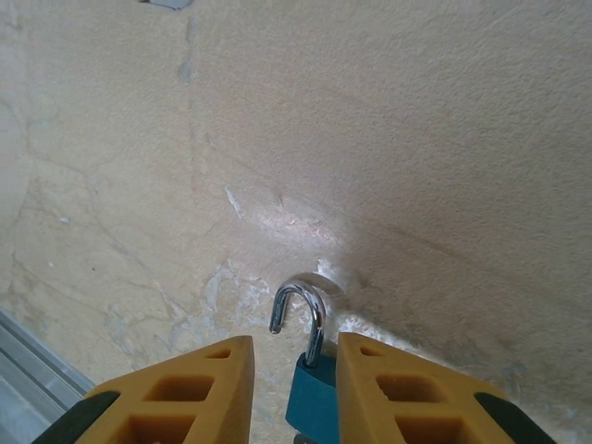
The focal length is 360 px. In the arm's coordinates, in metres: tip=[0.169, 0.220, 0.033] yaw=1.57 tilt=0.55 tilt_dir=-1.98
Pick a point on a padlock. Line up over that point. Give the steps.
Padlock: pixel (313, 396)
Where the gripper would land: (334, 322)
Error right in the picture ≈ -0.005 m
Error up in the picture ≈ -0.026 m
Picture right, in the arm's axes = (cos(yaw), sin(yaw)) = (cos(1.57), sin(1.57)) = (0.001, 1.000)
Picture up, in the arm's axes = (-sin(yaw), cos(yaw)) = (-1.000, 0.001)
Move = error right × picture right + error up × picture up = -0.005 × (0.001, 1.000) + (-0.026) × (-1.000, 0.001) = (0.026, -0.005) m
New position = tip + move = (0.169, 0.220) + (0.026, -0.005) = (0.195, 0.215) m
Length of the move = √(0.026² + (-0.005)²) = 0.026 m
Lined up before the move (within 0.02 m)? 0.026 ≥ 0.02, so no
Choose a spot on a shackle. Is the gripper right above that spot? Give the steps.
Shackle: pixel (303, 310)
Where the gripper would land: (334, 322)
Error right in the picture ≈ -0.012 m
Error up in the picture ≈ 0.000 m
Picture right, in the arm's axes = (cos(yaw), sin(yaw)) = (cos(1.57), sin(1.57)) = (0.001, 1.000)
Picture up, in the arm's axes = (-sin(yaw), cos(yaw)) = (-1.000, 0.001)
Move = error right × picture right + error up × picture up = -0.012 × (0.001, 1.000) + 0.000 × (-1.000, 0.001) = (0.000, -0.012) m
New position = tip + move = (0.169, 0.220) + (0.000, -0.012) = (0.169, 0.208) m
Length of the move = √(0.000² + (-0.012)²) = 0.012 m
Lined up (within 0.02 m)? 0.012 < 0.02, so yes
